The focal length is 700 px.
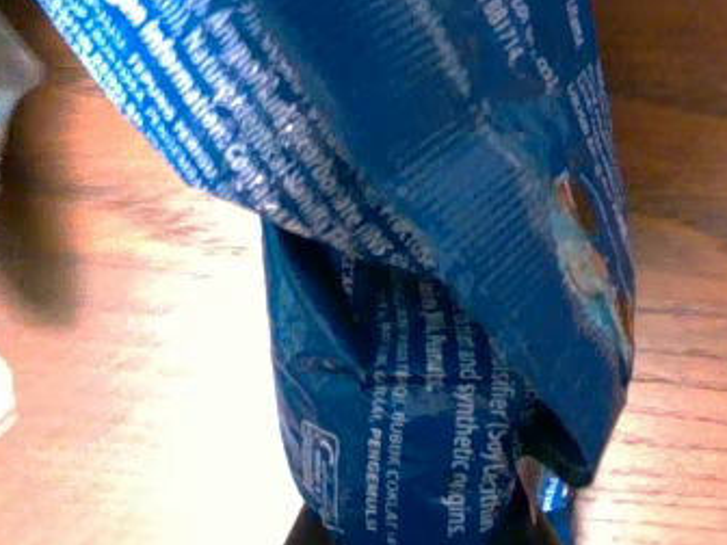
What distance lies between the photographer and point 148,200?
0.107 m

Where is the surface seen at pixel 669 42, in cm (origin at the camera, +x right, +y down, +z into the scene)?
(3.8, -2.9, 8.6)

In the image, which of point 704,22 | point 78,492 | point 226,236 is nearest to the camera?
point 704,22

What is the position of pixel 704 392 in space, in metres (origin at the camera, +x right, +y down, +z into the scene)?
(0.051, 0.018, 0.102)

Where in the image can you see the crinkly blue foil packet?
(360, 148)

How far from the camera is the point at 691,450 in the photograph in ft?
0.348

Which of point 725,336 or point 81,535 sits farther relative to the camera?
point 81,535

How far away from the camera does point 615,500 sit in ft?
0.368

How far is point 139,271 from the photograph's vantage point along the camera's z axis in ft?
0.367

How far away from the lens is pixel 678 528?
112 mm

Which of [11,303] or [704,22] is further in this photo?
[11,303]

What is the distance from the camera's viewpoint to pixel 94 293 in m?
0.115

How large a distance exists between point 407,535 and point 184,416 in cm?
6.5

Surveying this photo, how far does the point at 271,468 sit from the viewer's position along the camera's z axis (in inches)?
4.82

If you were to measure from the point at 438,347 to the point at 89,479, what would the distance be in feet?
0.308

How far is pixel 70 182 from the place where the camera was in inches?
4.25

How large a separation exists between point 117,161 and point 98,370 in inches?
1.48
